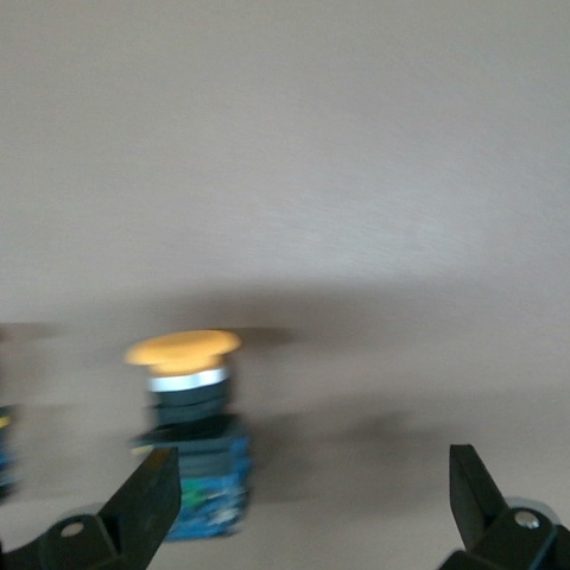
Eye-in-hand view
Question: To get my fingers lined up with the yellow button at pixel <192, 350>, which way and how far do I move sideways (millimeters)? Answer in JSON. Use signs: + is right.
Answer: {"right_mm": -48}

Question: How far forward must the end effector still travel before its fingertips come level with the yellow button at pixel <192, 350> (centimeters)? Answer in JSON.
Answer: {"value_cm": 1.9}

